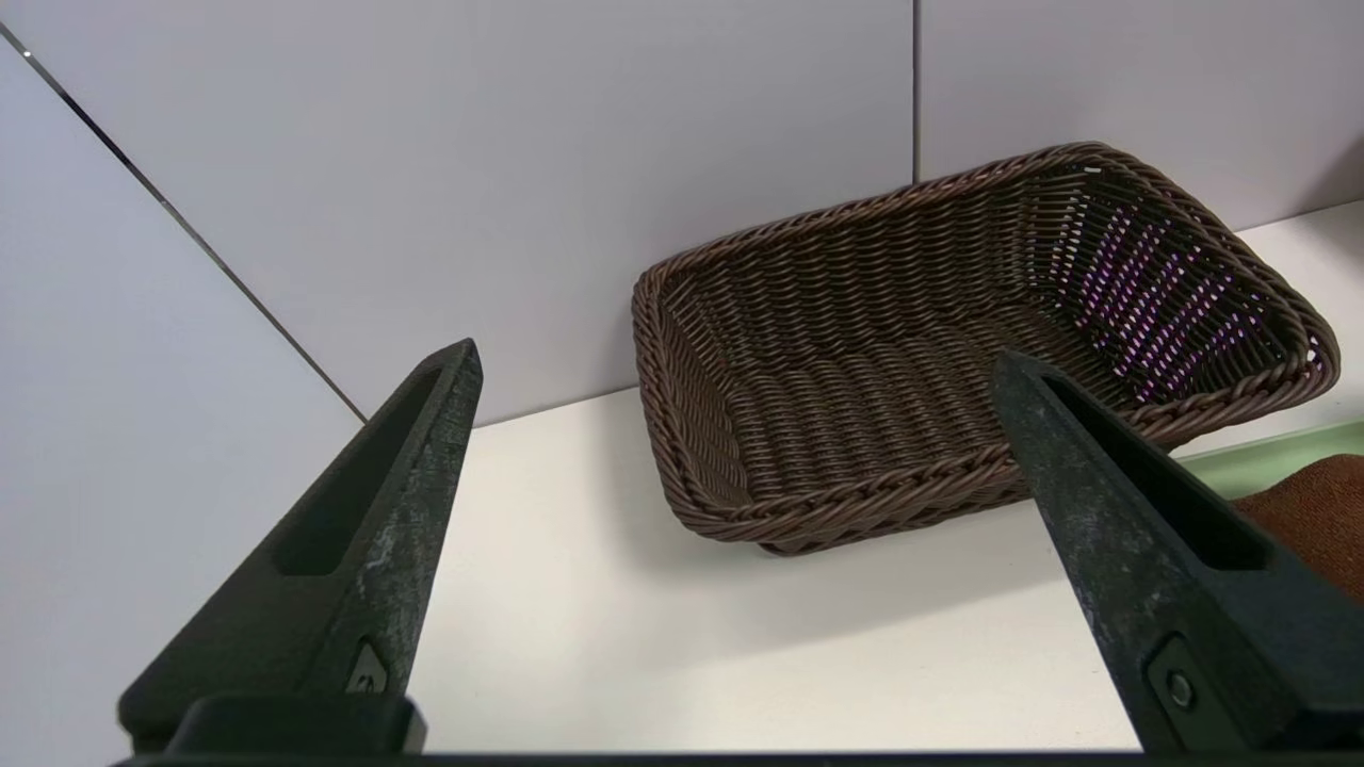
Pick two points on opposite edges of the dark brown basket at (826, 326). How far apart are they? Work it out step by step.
Physical span ≈ 29.8 cm
Edge pixels: (647, 428), (1263, 263)
Apparent span = √((1263 - 647)² + (428 - 263)²) = 638 px
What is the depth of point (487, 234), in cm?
40.2
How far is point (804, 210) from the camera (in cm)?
41.5
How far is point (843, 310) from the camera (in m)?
0.445
